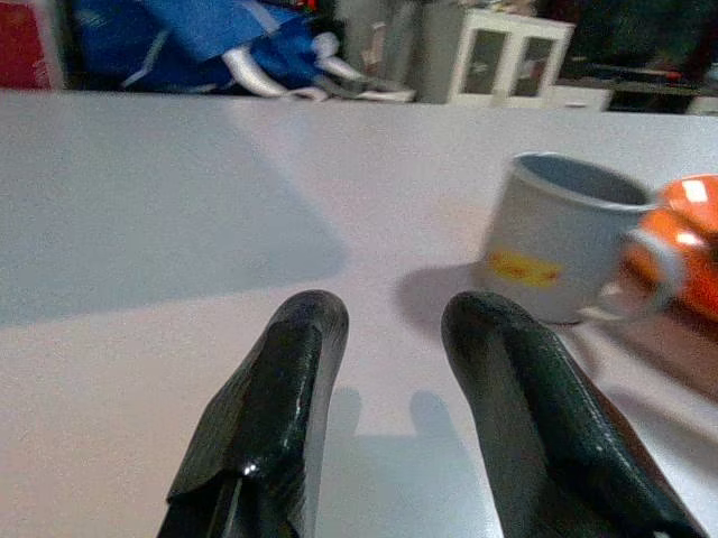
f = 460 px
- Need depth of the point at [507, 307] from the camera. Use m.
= 0.090
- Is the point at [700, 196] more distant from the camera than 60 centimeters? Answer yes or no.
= No.
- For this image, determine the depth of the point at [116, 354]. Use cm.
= 20.1
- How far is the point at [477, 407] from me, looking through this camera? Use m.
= 0.091
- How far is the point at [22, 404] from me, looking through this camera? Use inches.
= 6.8
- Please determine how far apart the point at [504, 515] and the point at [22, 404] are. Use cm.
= 18.1
